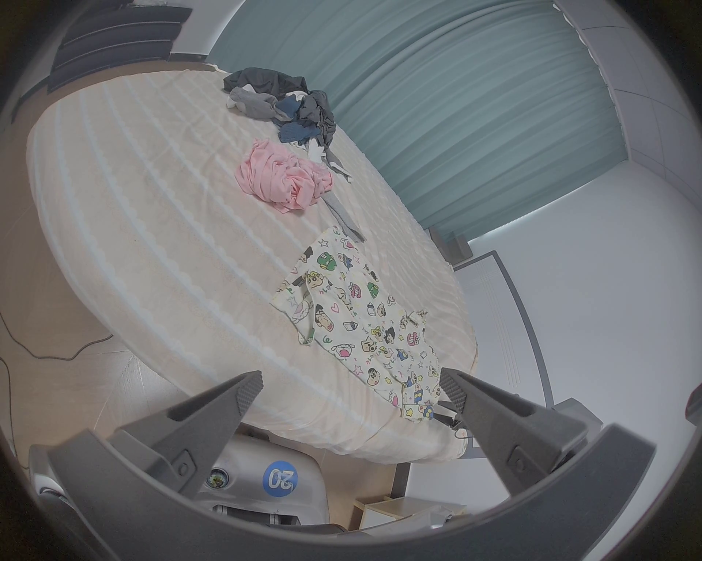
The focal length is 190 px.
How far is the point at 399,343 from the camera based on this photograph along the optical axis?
558 mm

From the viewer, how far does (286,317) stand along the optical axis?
0.33 m

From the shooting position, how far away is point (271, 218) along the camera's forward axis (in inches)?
15.41

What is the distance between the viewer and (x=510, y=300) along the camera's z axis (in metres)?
1.07

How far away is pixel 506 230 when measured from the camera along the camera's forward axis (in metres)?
1.50

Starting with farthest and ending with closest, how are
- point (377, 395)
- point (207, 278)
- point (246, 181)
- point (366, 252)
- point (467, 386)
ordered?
point (366, 252)
point (377, 395)
point (246, 181)
point (207, 278)
point (467, 386)

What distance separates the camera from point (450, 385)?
0.08 metres

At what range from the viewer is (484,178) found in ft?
4.20

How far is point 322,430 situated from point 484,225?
6.853ft

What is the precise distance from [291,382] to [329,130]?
83.0 centimetres

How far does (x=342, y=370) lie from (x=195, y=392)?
26.7 centimetres

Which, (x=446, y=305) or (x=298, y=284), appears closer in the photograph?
(x=298, y=284)

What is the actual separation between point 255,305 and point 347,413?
27.8 cm

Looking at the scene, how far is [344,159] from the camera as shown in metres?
0.87

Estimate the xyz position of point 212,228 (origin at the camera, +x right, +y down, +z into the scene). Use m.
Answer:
(-0.242, -0.091, 0.280)

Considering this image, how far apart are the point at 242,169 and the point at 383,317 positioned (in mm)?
525

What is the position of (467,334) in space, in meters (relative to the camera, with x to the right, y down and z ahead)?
(0.606, 0.280, 0.870)

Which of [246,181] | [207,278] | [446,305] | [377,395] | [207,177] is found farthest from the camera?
[446,305]

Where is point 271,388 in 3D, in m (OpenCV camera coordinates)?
(-0.125, 0.170, 0.260)

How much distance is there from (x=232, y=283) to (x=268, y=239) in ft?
0.42

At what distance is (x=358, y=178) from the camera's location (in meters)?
0.88

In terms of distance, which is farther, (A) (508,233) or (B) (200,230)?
(A) (508,233)

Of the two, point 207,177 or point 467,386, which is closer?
point 467,386
